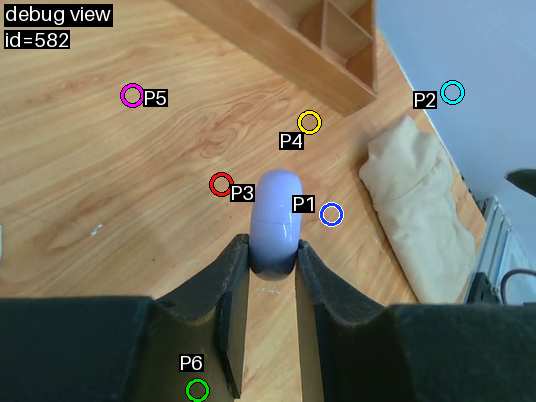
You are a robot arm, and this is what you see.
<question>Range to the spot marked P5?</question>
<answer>24.4 centimetres</answer>
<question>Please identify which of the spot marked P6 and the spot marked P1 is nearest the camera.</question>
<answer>The spot marked P6</answer>
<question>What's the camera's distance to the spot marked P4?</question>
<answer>36.0 centimetres</answer>
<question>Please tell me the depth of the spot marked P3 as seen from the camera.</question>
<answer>27.1 centimetres</answer>
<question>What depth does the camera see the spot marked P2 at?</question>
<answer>59.3 centimetres</answer>
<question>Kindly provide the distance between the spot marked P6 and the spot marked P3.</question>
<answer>21.7 centimetres</answer>
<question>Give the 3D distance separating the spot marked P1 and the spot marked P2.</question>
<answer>42.3 centimetres</answer>
